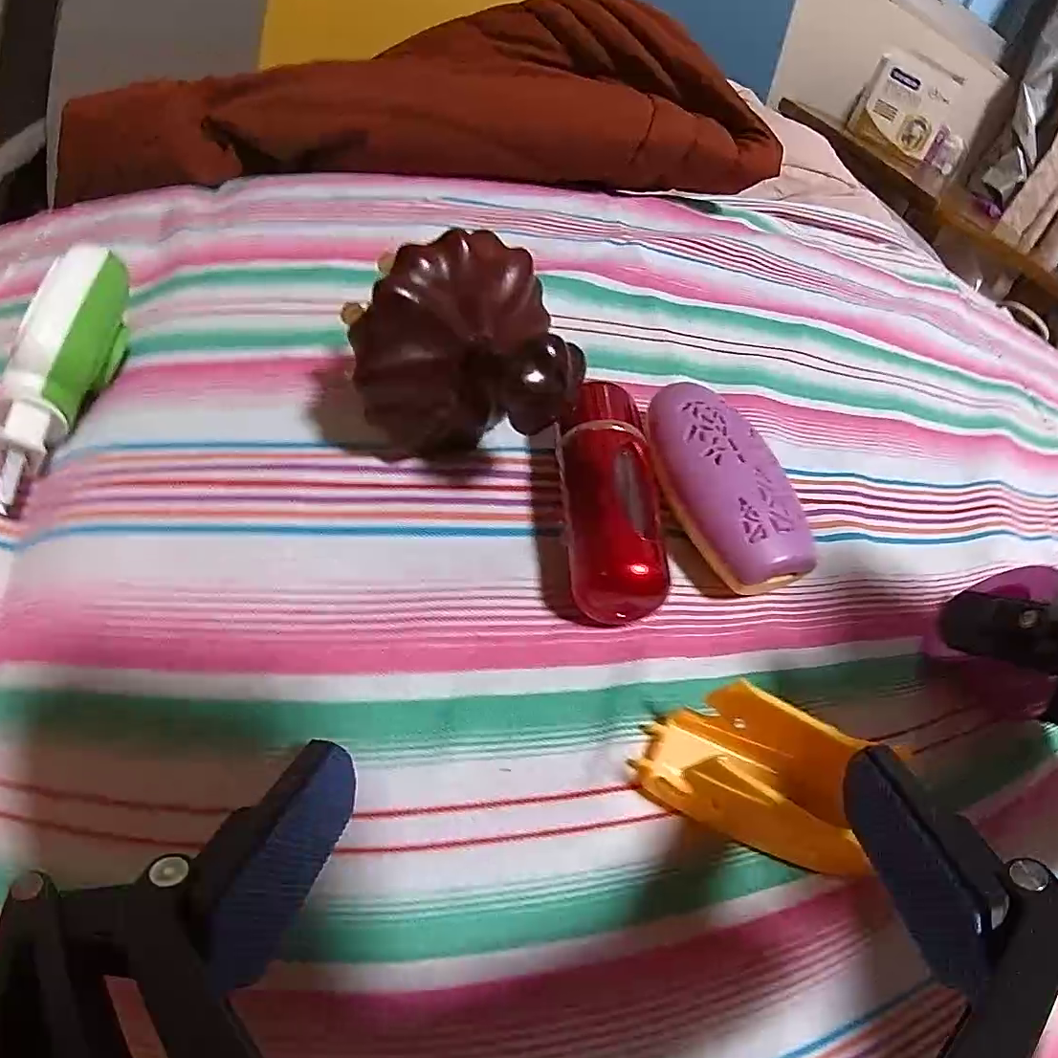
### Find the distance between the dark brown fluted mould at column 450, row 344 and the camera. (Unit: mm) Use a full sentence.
The dark brown fluted mould at column 450, row 344 lies at roughly 139 mm from the camera.

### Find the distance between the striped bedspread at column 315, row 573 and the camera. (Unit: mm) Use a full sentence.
The striped bedspread at column 315, row 573 lies at roughly 135 mm from the camera.

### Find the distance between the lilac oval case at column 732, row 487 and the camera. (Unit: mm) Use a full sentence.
The lilac oval case at column 732, row 487 lies at roughly 160 mm from the camera.

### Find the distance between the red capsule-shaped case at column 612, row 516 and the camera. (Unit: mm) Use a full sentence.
The red capsule-shaped case at column 612, row 516 lies at roughly 144 mm from the camera.

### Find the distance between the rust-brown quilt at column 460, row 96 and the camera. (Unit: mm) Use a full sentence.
The rust-brown quilt at column 460, row 96 lies at roughly 244 mm from the camera.

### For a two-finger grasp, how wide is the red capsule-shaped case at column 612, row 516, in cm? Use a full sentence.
For the red capsule-shaped case at column 612, row 516, the width is 2.5 cm.

